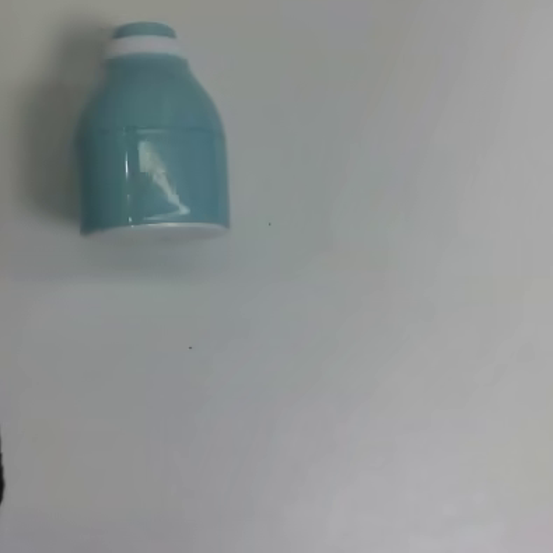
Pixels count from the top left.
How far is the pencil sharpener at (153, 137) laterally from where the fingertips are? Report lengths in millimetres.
Approximately 51 millimetres left.
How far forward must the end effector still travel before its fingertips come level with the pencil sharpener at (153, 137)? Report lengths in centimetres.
20.8 centimetres.
